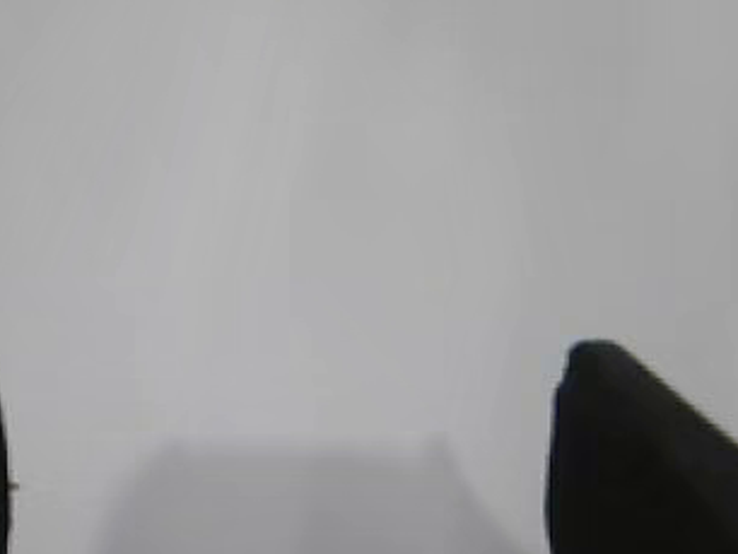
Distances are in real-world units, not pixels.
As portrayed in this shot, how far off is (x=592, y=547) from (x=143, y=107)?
9.50 inches

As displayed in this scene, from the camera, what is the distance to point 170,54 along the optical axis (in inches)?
13.20

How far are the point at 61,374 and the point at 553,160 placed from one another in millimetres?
140

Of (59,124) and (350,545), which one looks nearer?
(350,545)

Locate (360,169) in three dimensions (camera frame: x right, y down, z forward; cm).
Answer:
(-0.2, -2.9, 31.7)

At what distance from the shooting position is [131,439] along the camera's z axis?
10.99 inches

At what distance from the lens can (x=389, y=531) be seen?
27.1 cm

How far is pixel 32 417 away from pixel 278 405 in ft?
0.192

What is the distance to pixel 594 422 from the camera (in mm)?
107

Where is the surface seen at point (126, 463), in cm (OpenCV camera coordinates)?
(-5.6, 4.3, 27.6)

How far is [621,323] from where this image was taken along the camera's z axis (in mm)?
296

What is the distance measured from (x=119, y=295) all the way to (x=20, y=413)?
1.49 inches

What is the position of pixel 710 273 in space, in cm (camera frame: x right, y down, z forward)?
(8.5, -0.1, 30.4)

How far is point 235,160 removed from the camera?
0.318 metres

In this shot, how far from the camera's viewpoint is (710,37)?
0.341 meters

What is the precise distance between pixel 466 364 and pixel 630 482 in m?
0.190

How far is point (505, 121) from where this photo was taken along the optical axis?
12.81 inches

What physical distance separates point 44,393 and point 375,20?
14.3 cm

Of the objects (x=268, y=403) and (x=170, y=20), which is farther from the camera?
(x=170, y=20)

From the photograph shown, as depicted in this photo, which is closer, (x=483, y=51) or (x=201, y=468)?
(x=201, y=468)

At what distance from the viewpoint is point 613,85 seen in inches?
13.07
